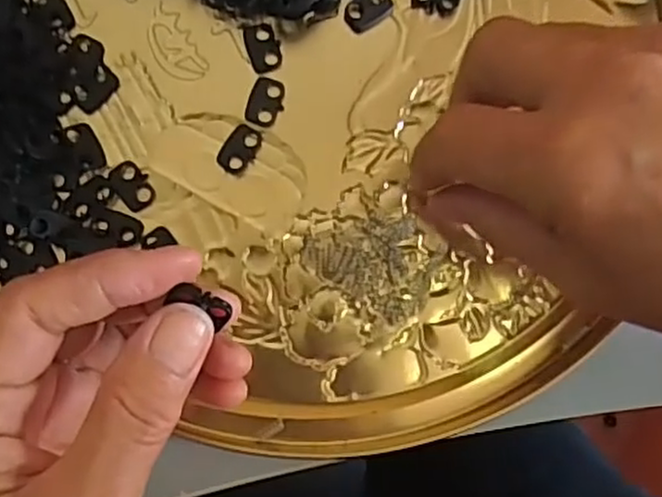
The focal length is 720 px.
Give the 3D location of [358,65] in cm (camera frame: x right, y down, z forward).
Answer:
(1.1, -7.1, 28.1)

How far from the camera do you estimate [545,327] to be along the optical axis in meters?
0.276

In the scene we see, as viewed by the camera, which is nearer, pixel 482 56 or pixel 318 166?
pixel 482 56

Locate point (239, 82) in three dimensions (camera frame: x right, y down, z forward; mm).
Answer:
(-35, -64, 274)

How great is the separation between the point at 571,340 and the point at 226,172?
0.474 feet

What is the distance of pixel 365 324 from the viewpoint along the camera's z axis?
27.0 centimetres

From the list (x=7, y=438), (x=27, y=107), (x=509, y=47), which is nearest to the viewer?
(x=7, y=438)

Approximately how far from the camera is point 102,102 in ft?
0.884

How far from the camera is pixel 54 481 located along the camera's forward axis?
176mm

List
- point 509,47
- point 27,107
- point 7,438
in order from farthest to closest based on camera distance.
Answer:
point 27,107 → point 509,47 → point 7,438

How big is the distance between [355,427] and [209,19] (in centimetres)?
16.6

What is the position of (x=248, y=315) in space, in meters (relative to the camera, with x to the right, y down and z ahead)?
(-0.031, 0.025, 0.266)

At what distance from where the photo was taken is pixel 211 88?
27.3 centimetres

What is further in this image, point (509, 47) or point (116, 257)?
point (509, 47)

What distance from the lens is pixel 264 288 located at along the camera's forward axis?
0.880 feet

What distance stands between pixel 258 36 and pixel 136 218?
0.278 ft

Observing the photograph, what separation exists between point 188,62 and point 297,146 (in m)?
0.053

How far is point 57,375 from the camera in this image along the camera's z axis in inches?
7.96

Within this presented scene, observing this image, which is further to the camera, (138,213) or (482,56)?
(138,213)

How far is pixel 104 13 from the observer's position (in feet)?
0.893

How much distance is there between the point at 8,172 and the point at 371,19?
148mm

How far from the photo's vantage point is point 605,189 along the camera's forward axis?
180 mm

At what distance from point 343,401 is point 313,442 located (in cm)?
1.9
